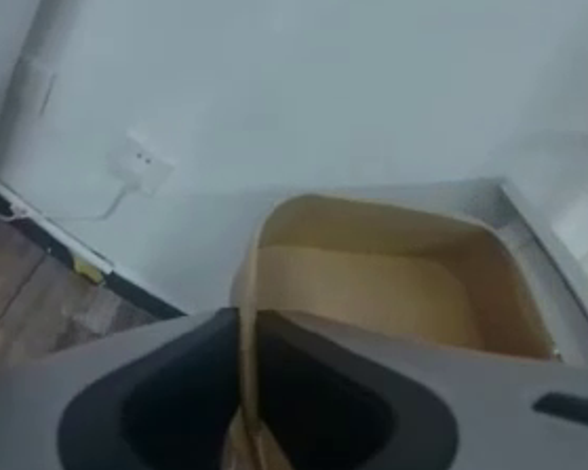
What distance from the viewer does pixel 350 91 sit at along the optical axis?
385mm

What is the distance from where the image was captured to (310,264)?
15.8 centimetres

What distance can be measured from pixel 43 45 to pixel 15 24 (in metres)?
0.060

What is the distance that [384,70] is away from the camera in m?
0.366

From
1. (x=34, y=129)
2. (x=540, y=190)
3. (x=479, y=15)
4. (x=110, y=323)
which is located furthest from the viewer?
(x=110, y=323)

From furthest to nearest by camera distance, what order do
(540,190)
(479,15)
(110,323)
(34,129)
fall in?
(110,323) → (540,190) → (34,129) → (479,15)

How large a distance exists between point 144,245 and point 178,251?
69 millimetres

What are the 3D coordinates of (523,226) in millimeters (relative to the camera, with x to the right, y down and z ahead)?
(373, 2, 477)

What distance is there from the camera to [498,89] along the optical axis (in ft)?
1.258

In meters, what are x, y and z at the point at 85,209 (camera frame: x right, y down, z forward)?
(-0.389, -0.033, 0.519)

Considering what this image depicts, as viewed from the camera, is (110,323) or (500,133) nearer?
(500,133)

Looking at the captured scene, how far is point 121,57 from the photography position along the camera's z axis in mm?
336

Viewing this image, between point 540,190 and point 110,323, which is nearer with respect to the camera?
point 540,190

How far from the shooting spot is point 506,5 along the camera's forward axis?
30.4 centimetres

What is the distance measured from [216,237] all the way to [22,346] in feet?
1.440

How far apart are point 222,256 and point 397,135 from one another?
370mm

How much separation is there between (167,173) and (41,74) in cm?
25.4

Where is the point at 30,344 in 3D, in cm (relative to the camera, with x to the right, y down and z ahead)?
(-48.9, 24.1, 49.5)

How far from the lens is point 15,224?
53.9 centimetres

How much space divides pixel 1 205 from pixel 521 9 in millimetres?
966

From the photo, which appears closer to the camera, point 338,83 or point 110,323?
point 338,83

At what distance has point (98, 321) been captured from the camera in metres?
0.633

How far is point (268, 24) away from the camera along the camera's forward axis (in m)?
0.322
